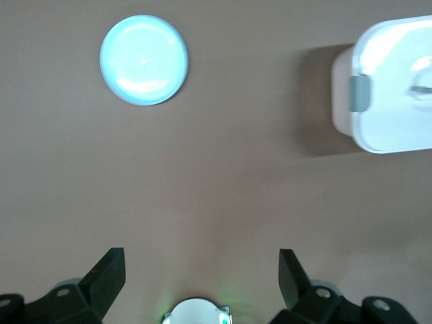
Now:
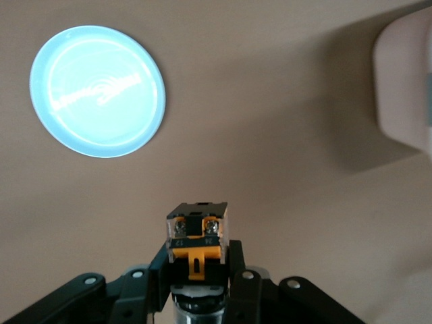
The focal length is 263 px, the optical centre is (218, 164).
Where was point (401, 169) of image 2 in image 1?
[348, 161]
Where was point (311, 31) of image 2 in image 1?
[291, 47]
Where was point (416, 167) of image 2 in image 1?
[360, 162]
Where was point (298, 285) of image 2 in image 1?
on the gripper
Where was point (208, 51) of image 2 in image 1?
[220, 47]
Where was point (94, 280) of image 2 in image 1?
on the gripper
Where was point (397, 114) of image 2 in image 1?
[340, 110]
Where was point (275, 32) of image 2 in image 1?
[267, 43]
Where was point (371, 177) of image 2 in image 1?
[325, 162]
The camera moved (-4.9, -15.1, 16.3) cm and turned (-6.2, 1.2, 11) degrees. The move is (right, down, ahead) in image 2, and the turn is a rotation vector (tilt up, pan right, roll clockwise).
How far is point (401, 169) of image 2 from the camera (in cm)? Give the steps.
Match in image 1: (348, 161)
Lens distortion: small
With the camera's turn undone = (348, 161) rotated by (6.2, -1.2, -11) degrees = (337, 108)
Disparity in x = 337 - 401 = -64 px
Pixels from centre = 337 - 218 = 119 px
Depth = (focal length * move right - pixels from centre * move ahead) / disparity = (263 * (-4.9) - 119 * 16.3) / (-64) = (-1288.7 - 1939.7) / (-64) = -3228.4 / (-64) = 50.4 cm
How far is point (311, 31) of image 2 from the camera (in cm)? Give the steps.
Match in image 1: (291, 47)
Lens distortion: small
With the camera's turn undone = (291, 47) rotated by (6.2, -1.2, -11) degrees = (262, 0)
Disparity in x = 262 - 311 = -49 px
Pixels from centre = 262 - 218 = 44 px
Depth = (focal length * move right - pixels from centre * move ahead) / disparity = (263 * (-4.9) - 44 * 16.3) / (-49) = (-1288.7 - 717.2) / (-49) = -2005.9 / (-49) = 40.9 cm
